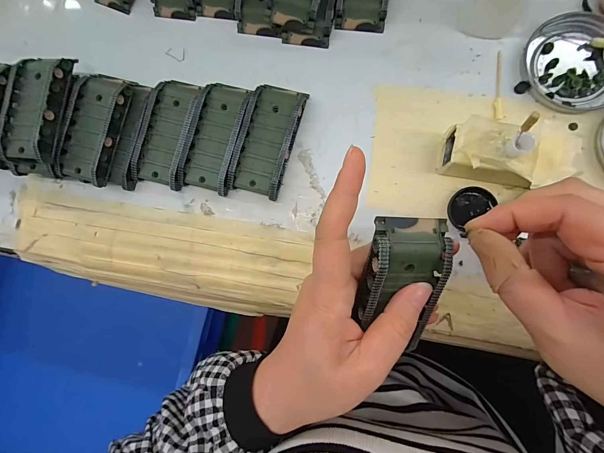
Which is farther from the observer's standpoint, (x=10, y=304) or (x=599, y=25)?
(x=10, y=304)

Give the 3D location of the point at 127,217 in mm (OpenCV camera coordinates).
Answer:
(-159, -8, 289)

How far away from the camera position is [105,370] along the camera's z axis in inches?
25.50

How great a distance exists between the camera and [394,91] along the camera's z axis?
27.1 centimetres

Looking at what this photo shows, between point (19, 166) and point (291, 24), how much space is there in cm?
27.1

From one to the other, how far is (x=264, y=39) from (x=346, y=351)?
10.76 inches

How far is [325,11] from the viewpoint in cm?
26.7

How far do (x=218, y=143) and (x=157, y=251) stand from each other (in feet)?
0.352

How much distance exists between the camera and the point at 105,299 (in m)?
0.644

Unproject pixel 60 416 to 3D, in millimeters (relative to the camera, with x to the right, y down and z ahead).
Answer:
(-445, 350, 584)

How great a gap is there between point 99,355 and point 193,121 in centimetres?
59.5

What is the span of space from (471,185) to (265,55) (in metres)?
0.212

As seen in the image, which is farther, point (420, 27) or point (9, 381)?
point (9, 381)

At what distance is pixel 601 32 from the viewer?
25.2 centimetres

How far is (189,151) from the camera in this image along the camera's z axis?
27.3cm

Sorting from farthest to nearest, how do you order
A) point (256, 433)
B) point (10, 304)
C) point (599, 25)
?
point (10, 304)
point (599, 25)
point (256, 433)

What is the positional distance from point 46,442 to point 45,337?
19.1 cm

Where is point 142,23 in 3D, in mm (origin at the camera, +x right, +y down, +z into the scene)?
(-156, -199, 311)

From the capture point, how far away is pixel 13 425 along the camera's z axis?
1.720 feet

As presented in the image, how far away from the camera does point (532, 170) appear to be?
0.720ft

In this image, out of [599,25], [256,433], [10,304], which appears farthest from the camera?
[10,304]

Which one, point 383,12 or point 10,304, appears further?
point 10,304

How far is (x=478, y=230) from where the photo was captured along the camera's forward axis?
161 mm
